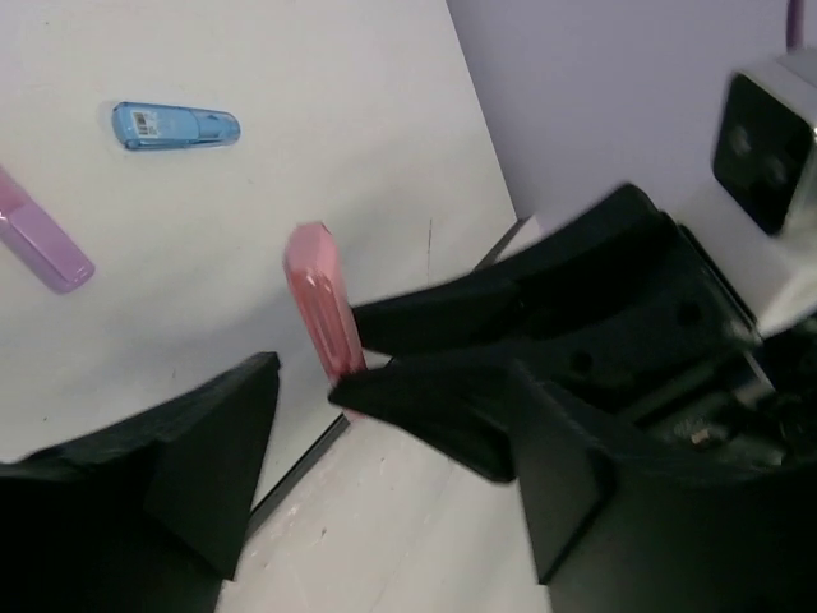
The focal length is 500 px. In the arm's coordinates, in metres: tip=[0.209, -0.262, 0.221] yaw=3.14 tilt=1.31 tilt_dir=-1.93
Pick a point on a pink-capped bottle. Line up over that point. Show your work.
Pink-capped bottle: at (310, 254)
Going straight down, the gripper lands at: (325, 373)
Gap right in the picture ~ -0.028 m
Gap up in the picture ~ 0.028 m
Picture right, in the arm's axes = (cos(yaw), sin(yaw)) = (cos(3.14), sin(3.14)) = (-1.000, 0.002)
Picture up, in the arm's axes = (-sin(yaw), cos(yaw)) = (-0.002, -1.000)
Move = gap right * picture right + gap up * picture up = -0.028 * (-1.000, 0.002) + 0.028 * (-0.002, -1.000) = (0.028, -0.028) m
New position = tip + move = (0.209, -0.262) + (0.028, -0.028) = (0.237, -0.290) m
Length of the move = sqrt(0.028**2 + (-0.028)**2) = 0.040 m
Lined up before moving (within 0.02 m)? 0.040 >= 0.02, so no
